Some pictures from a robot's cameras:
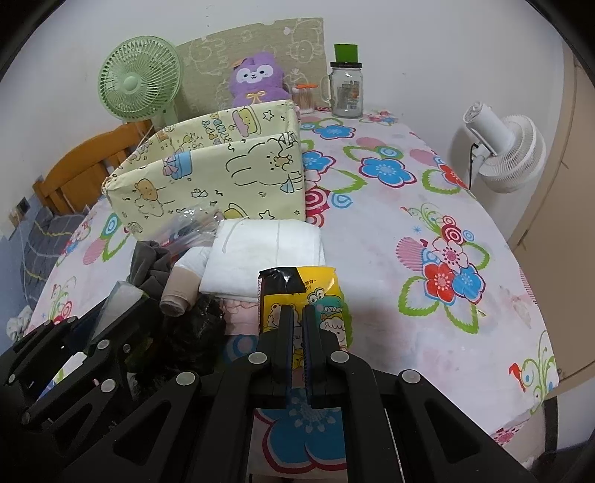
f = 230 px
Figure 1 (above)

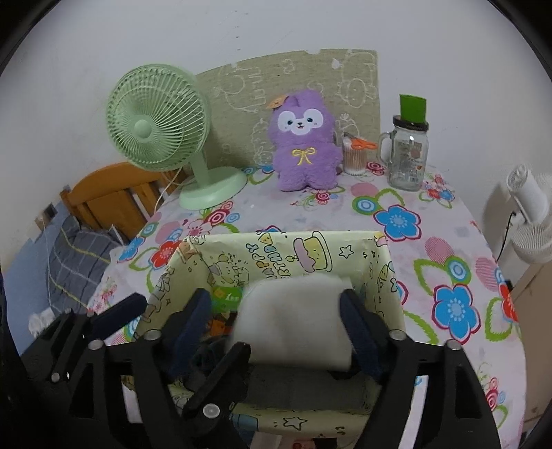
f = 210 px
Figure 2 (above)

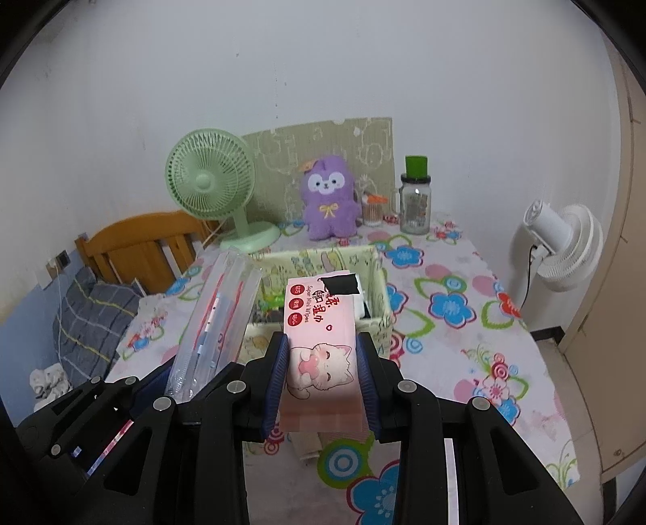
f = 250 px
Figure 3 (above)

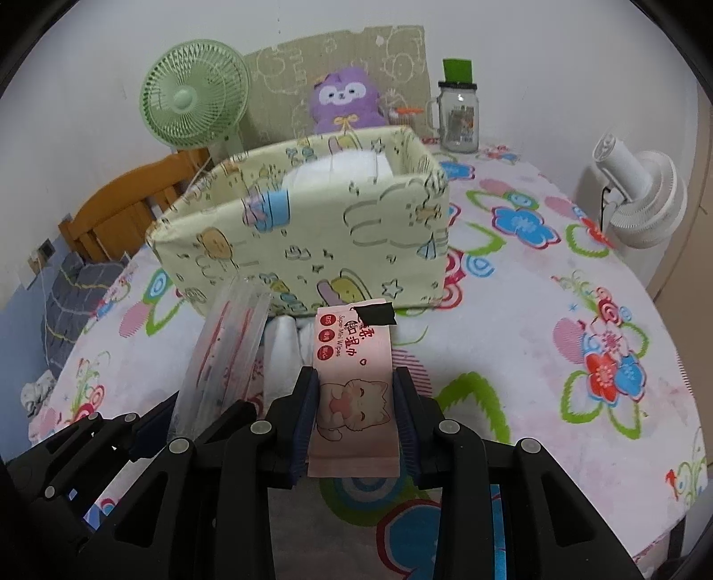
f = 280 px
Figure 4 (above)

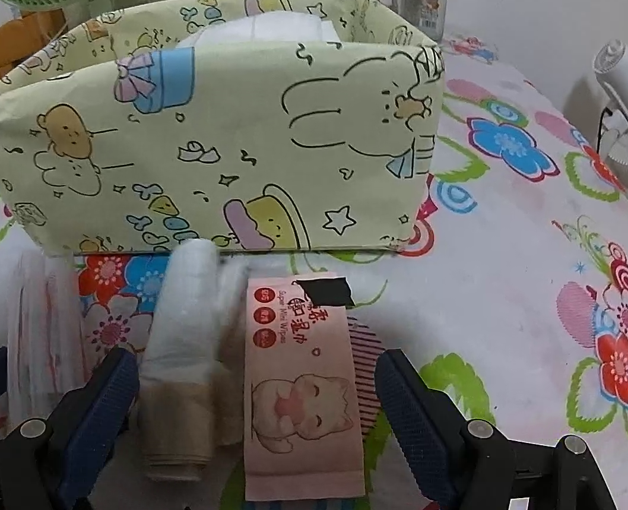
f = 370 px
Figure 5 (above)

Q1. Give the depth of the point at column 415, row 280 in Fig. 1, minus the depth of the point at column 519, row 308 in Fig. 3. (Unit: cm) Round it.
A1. -48

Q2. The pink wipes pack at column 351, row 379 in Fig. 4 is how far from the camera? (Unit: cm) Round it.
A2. 12

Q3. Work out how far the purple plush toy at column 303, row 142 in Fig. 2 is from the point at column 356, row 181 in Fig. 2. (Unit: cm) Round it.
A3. 14

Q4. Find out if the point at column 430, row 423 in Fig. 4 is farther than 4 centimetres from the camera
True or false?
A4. True.

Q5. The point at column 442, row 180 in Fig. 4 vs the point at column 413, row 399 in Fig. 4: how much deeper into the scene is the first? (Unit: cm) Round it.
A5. 3

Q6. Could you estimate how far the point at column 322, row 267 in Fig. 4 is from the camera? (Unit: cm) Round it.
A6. 16

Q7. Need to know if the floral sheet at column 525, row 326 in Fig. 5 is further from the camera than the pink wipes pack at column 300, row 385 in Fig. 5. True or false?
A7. True.

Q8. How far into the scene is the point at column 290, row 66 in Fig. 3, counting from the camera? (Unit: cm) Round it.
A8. 47

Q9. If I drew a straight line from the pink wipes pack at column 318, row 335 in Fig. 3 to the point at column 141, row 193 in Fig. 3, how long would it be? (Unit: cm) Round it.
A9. 94

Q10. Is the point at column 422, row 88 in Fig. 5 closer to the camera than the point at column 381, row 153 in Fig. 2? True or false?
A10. True.

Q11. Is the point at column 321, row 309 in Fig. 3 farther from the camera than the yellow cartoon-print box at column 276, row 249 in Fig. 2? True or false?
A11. False.

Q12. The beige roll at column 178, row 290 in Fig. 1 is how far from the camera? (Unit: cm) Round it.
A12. 15

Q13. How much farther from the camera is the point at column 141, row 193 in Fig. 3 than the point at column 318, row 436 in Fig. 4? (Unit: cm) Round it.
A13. 60

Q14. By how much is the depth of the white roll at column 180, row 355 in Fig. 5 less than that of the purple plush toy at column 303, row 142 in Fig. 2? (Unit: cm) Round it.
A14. 25

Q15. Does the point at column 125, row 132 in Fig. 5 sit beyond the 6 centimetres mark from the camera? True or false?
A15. True.

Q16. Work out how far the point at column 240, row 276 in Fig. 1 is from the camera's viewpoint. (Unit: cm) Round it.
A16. 16

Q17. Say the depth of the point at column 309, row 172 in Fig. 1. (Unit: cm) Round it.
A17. 29

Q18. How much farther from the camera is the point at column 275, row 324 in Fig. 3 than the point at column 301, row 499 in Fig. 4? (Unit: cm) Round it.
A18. 12

